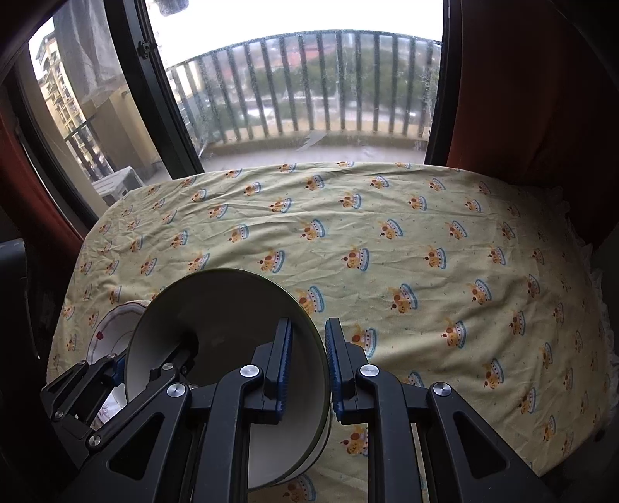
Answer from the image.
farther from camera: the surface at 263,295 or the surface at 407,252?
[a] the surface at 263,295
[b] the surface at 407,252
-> b
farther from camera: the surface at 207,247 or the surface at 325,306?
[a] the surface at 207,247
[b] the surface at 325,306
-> a
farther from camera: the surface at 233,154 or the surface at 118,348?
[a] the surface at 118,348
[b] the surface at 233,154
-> b
